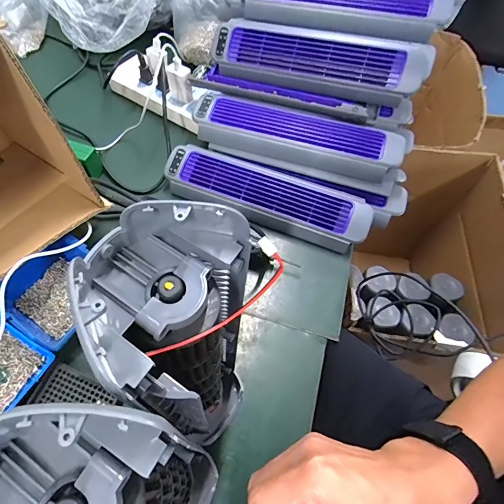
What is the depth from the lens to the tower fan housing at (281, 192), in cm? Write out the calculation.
Opposite edges: (167, 160), (368, 232)
Actual size across the view ≈ 31.2 cm
Apparent size = √((368 - 167)² + (232 - 160)²) = 214 px
Focal length ≈ 360 px
Depth = focal length × actual size / apparent size = 360 × 31.2 / 214 = 52.5 cm
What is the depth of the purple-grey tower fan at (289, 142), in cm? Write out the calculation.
Opposite edges: (194, 114), (403, 161)
Actual size across the view ≈ 31.5 cm
Apparent size = √((403 - 194)² + (161 - 114)²) = 214 px
Depth = focal length × actual size / apparent size = 360 × 31.5 / 214 = 53.0 cm
